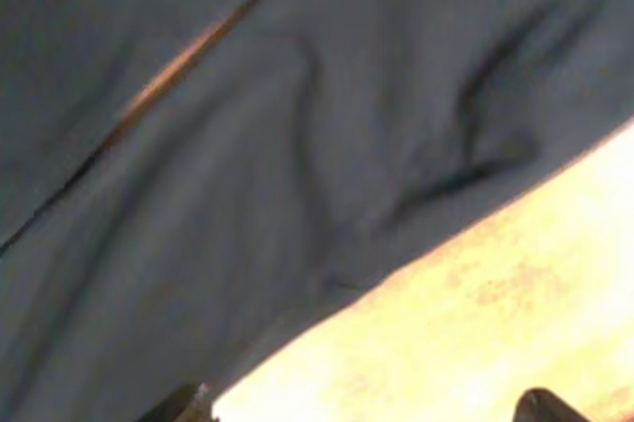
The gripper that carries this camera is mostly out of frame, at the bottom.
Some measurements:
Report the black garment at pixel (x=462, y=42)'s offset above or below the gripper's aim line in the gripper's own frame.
0.8 in up
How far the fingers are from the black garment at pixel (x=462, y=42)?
7.9 in
